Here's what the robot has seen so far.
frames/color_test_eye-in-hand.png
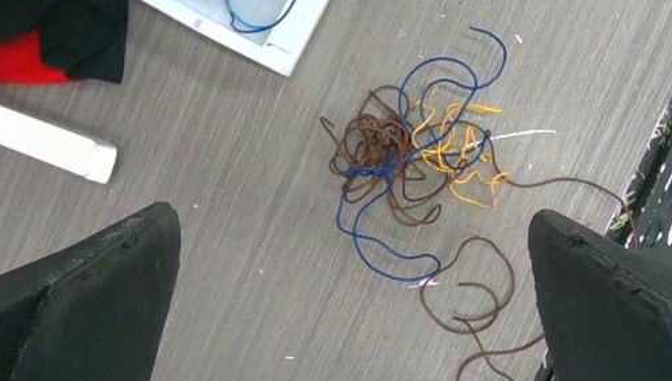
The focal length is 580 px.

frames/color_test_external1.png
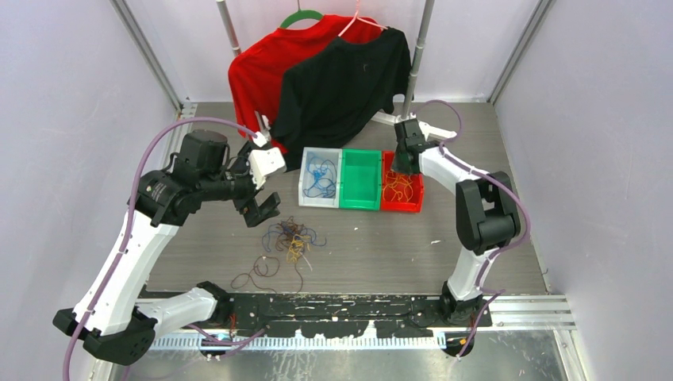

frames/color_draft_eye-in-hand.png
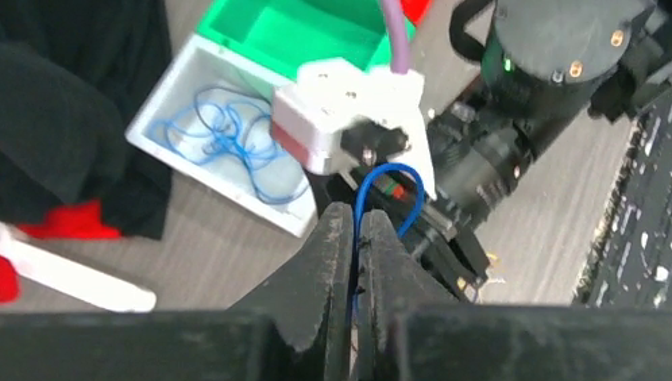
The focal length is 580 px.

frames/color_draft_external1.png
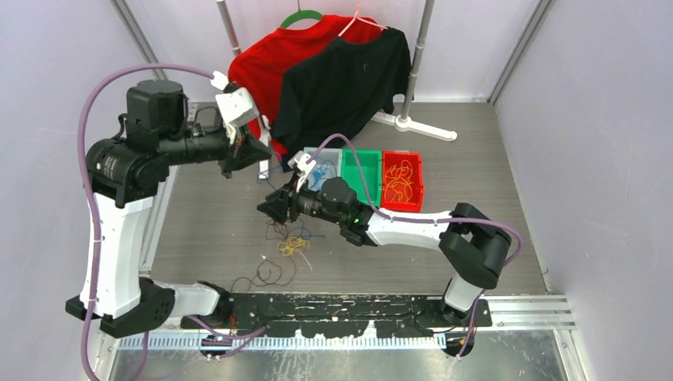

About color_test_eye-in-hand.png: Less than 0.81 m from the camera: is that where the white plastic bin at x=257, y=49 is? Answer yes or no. yes
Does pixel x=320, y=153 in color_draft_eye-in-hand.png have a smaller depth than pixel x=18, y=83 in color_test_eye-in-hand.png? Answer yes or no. yes
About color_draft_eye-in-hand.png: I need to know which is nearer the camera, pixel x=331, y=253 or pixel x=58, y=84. pixel x=331, y=253
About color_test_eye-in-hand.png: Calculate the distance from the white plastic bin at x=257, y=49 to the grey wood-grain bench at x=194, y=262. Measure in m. ~0.180 m
